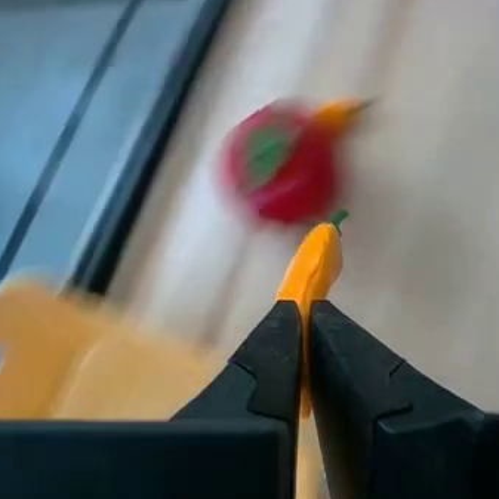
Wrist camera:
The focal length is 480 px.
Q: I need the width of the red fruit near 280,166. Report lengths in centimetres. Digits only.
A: 5.9
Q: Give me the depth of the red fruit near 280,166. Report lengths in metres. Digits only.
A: 0.237
